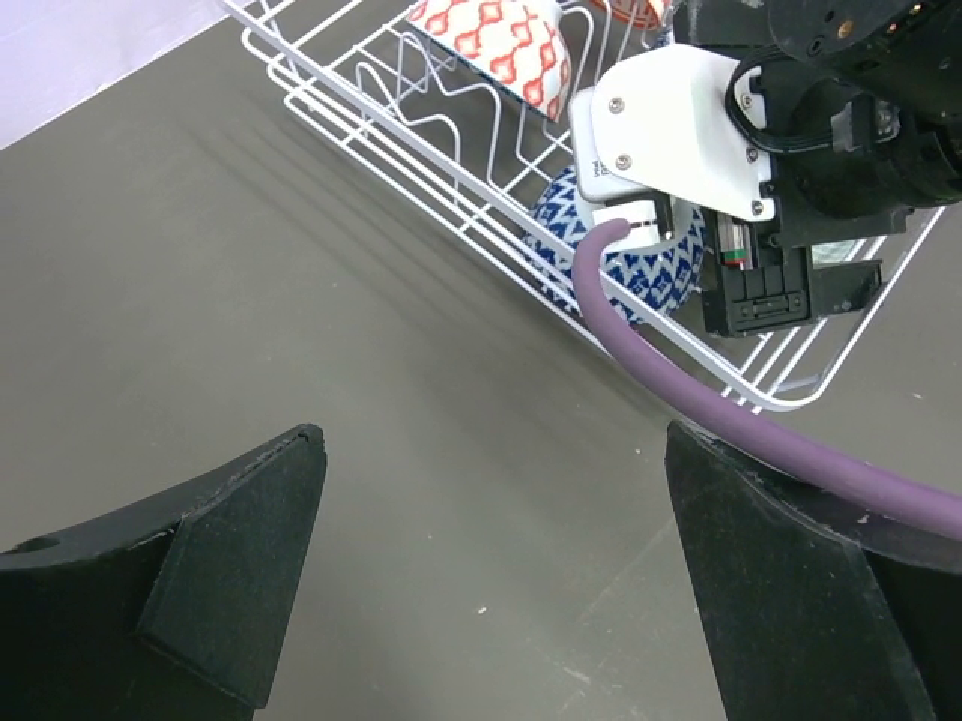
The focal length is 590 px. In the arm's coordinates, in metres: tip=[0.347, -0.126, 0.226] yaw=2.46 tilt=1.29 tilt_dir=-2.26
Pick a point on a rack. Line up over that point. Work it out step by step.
Rack: at (472, 138)
Spot straight below the gripper: (499, 539)
Error right in the picture: about -0.018 m
Error up in the picture: about 0.288 m
Picture right, in the arm's axes = (cos(yaw), sin(yaw)) = (cos(2.46), sin(2.46)) = (-0.777, 0.630)
Picture up, in the arm's axes = (-sin(yaw), cos(yaw)) = (-0.630, -0.777)
Move = error right * picture right + error up * picture up = -0.018 * (-0.777, 0.630) + 0.288 * (-0.630, -0.777) = (-0.167, -0.235) m
Target = tip + move = (0.347, -0.126) + (-0.167, -0.235) = (0.180, -0.361) m
Length of the move = sqrt((-0.167)^2 + (-0.235)^2) = 0.288 m
Lined up already (within 0.02 m)? 0.288 >= 0.02, so no
